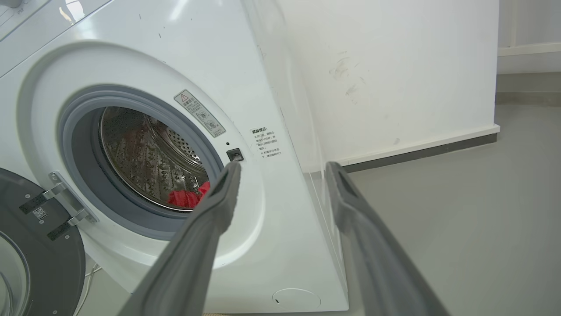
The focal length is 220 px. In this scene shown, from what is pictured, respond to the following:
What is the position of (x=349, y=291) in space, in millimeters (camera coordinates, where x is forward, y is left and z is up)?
(553, -183, -352)

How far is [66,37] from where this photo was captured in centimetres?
27.4

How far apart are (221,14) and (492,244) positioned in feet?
2.590

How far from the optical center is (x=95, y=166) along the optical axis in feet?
1.540

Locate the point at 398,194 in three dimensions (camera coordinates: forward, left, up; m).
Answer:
(0.801, -0.447, -0.142)

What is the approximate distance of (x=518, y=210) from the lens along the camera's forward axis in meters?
0.579

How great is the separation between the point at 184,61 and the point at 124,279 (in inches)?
24.83

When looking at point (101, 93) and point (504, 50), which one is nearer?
point (101, 93)

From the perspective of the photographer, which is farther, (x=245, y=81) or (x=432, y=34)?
(x=432, y=34)

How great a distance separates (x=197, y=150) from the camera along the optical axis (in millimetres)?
352

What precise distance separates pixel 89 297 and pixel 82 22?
45.77 inches

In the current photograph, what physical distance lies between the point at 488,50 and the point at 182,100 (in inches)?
39.09

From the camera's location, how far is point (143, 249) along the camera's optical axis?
0.518 metres

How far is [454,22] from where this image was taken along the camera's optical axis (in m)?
0.687

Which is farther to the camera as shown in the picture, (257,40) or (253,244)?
(253,244)

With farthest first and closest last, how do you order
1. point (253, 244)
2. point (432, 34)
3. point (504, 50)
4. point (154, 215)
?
point (504, 50), point (432, 34), point (154, 215), point (253, 244)

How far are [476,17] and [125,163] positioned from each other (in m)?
1.231

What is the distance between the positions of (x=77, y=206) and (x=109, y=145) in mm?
151

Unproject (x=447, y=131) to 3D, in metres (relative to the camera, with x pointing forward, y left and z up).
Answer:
(0.848, -0.677, 0.101)

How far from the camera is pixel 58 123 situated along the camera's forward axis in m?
0.372

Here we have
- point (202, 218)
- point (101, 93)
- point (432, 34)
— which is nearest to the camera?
point (202, 218)

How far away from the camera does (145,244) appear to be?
51.0 centimetres

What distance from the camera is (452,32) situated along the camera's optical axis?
2.302ft
